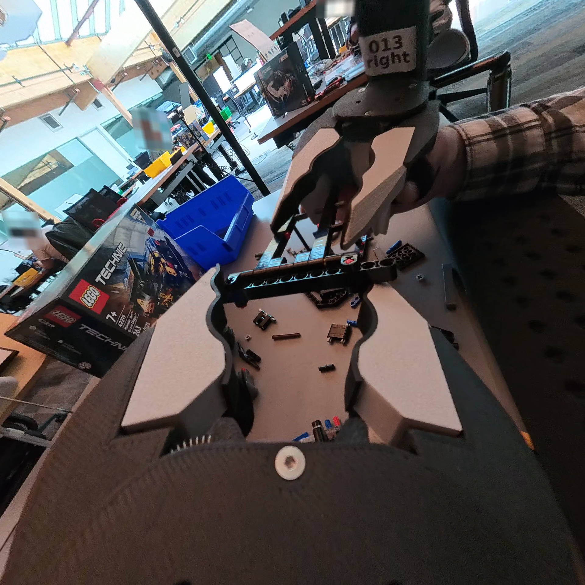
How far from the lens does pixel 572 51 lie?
5.093ft

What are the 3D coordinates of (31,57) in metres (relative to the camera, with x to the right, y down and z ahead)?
(-4.692, -4.226, 4.418)

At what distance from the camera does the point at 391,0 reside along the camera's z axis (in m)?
0.15

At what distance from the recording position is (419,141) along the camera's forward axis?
0.521 feet

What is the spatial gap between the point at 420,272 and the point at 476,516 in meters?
0.26

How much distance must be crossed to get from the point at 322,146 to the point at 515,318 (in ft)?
0.63

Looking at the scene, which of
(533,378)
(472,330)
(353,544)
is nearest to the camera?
(353,544)

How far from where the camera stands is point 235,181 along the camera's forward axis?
588 millimetres

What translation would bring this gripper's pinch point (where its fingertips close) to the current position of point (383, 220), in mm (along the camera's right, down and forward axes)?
(70, -40, 37)

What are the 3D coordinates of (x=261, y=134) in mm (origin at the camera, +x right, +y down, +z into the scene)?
(-192, -991, 1543)

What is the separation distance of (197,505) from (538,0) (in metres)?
4.25

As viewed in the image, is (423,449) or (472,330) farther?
(472,330)

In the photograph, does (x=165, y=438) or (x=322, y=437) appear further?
(x=322, y=437)

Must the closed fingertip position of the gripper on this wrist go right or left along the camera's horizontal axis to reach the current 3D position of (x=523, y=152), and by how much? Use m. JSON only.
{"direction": "right", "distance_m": 0.208}

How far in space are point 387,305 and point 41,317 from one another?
0.29 meters

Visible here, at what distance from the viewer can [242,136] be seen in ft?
15.65

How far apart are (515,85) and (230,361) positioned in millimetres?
2585

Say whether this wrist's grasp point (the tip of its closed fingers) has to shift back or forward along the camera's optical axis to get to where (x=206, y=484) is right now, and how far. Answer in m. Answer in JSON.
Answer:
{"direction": "back", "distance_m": 0.106}

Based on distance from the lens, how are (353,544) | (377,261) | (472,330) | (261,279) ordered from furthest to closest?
(472,330), (261,279), (377,261), (353,544)

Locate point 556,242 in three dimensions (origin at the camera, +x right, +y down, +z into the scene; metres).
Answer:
(0.215, -0.040, 0.200)

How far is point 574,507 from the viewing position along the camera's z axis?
122 mm

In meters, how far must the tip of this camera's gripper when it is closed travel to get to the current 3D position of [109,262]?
0.26

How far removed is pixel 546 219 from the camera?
0.22 m

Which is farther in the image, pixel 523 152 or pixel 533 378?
pixel 523 152

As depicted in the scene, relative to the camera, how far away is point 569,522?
0.401ft

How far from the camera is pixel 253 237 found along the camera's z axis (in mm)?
548

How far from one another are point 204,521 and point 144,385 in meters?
0.04
